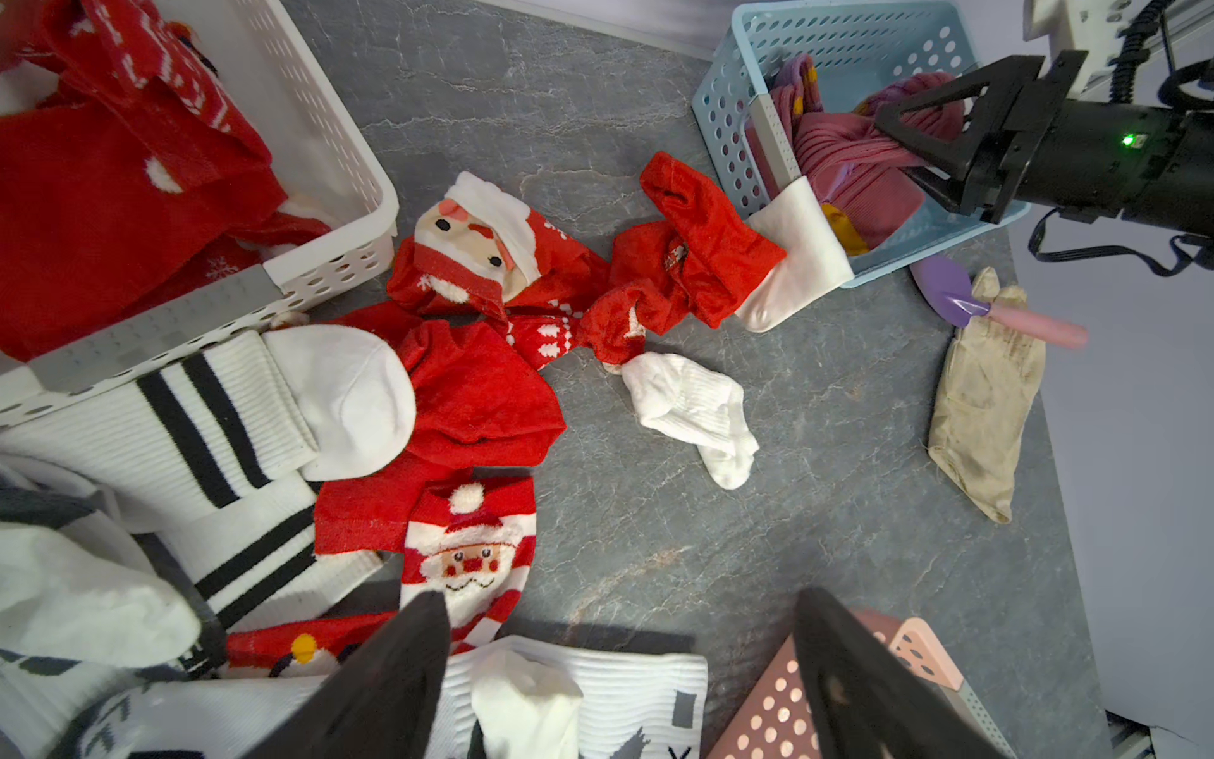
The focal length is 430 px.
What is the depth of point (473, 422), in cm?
24.9
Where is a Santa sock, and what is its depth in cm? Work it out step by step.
Location: (470, 539)
Edges: (405, 560), (530, 567)
Apparent span = sqrt((530 - 405)**2 + (567 - 560)**2) = 125 px
Real span ~ 7.3 cm
Distance from the camera = focal length * real span / apparent span = 430 * 7.3 / 125 = 25.1 cm
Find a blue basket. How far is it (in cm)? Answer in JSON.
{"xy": [870, 43], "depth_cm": 42.4}
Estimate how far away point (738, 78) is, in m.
0.32
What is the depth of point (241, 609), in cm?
22.4
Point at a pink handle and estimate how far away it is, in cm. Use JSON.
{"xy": [1022, 320], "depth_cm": 46.5}
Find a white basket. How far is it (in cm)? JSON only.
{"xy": [326, 167], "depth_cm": 26.5}
